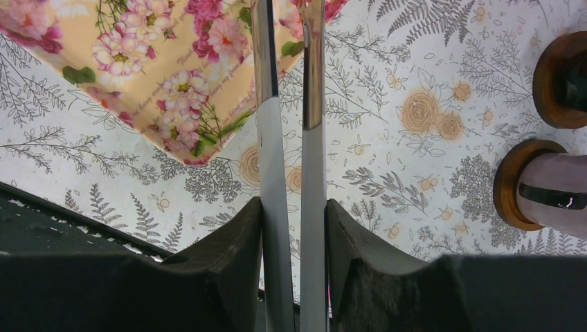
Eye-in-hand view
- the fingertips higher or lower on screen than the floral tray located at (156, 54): lower
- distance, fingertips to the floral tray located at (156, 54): 18.0cm
